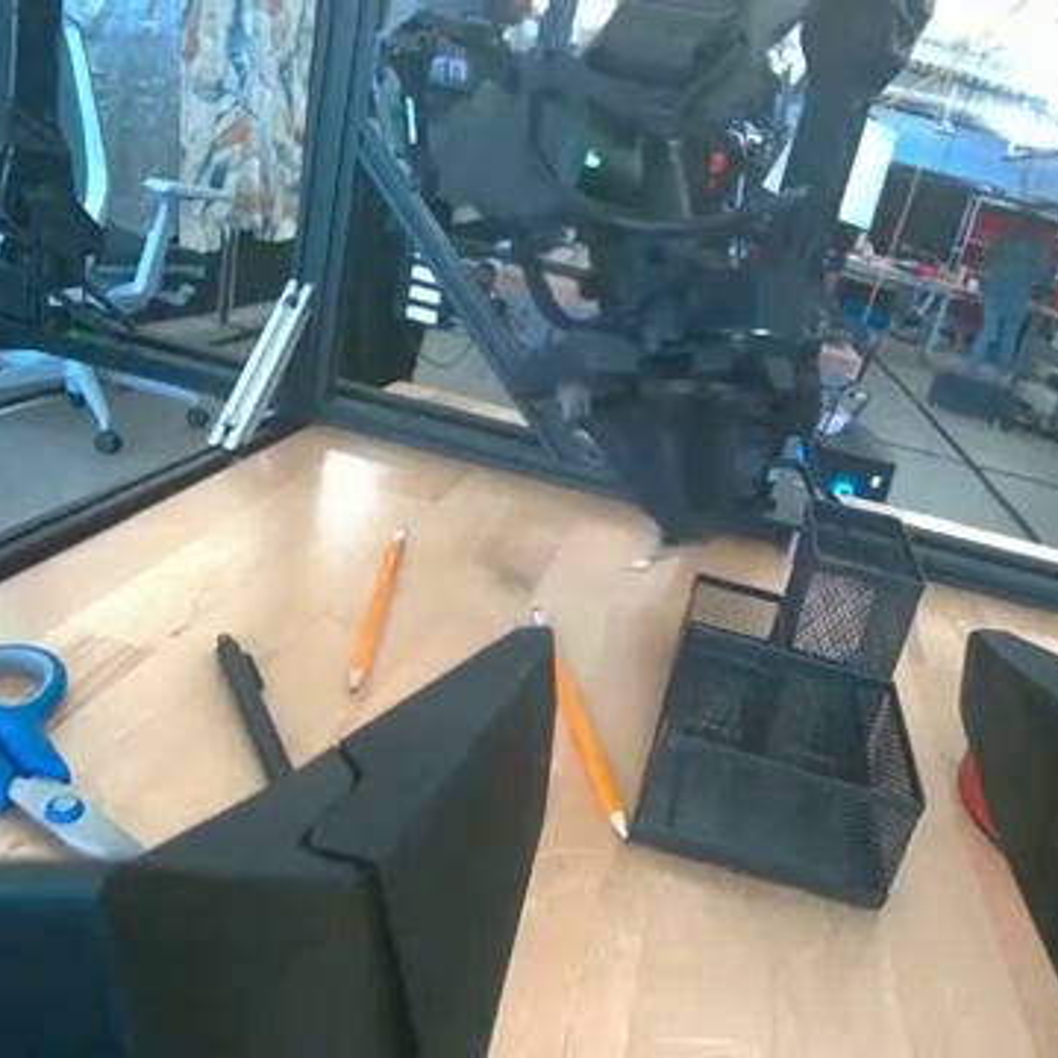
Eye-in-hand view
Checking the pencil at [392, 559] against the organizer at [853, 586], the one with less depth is the organizer.
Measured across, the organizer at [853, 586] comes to 0.06 metres.
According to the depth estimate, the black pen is 0.43 metres from the camera.
